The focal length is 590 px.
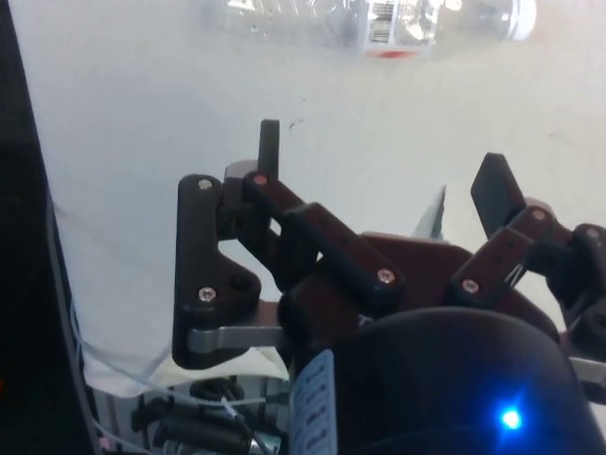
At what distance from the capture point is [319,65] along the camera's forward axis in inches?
19.35

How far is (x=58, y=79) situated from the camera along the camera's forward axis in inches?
19.95

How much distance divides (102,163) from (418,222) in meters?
0.31

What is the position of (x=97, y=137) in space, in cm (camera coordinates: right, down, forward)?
(-18.5, -8.1, 54.0)

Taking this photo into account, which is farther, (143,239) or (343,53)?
(143,239)

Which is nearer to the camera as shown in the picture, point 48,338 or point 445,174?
point 445,174

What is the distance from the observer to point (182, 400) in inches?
30.53

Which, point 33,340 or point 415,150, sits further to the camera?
point 33,340

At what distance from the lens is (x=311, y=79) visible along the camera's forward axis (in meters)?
0.50

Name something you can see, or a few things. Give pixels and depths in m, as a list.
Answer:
- bottle [374,16]: 0.404 m

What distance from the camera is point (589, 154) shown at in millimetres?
536

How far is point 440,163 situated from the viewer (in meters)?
0.55

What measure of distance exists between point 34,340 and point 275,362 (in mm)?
536

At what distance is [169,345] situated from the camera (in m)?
0.72

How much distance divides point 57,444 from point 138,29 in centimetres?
67.2

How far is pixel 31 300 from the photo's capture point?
3.492ft

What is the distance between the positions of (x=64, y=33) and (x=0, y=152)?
2.945 ft

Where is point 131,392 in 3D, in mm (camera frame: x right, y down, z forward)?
(-218, 210, 759)
